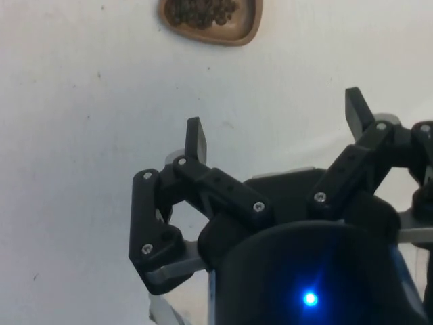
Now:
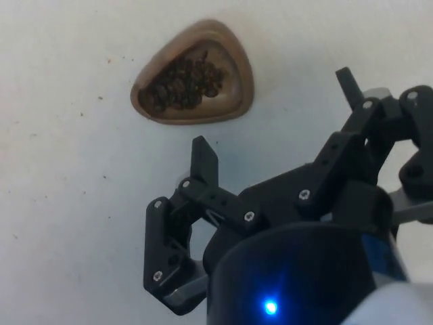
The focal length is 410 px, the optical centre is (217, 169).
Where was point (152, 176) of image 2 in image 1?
[143, 84]
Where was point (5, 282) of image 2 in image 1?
out of view
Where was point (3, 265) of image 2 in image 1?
out of view
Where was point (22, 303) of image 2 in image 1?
out of view
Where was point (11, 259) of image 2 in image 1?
out of view
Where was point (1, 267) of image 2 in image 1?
out of view
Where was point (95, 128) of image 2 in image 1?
[109, 24]
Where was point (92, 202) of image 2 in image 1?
[79, 95]
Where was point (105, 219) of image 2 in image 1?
[84, 115]
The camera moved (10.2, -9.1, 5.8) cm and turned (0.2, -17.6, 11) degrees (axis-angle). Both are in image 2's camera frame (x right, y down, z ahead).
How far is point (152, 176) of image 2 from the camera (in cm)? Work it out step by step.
Match in image 1: (143, 84)
Lens distortion: small
With the camera's turn undone = (143, 84) rotated by (-0.2, 17.6, -11) degrees = (255, 90)
Disparity in x = 255 - 152 = 103 px
Pixels from centre = 255 - 217 = 38 px
Depth = (focal length × move right - pixels from centre × move ahead) / disparity = (410 × 10.2 - 38 × 5.8) / 103 = (4182 - 220.4) / 103 = 3961.6 / 103 = 38.5 cm
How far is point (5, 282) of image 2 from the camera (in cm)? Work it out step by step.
Match in image 1: out of view, so can't triangulate
Estimated depth ≈ 46.8 cm
